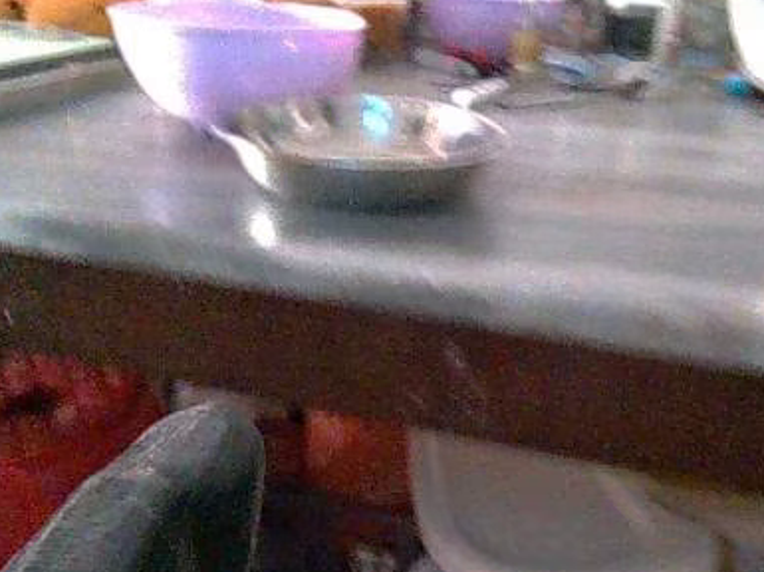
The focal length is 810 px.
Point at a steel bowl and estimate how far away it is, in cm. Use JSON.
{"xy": [316, 161], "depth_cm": 33.7}
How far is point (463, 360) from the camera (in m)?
0.327
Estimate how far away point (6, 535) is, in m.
0.595
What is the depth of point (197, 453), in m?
0.082
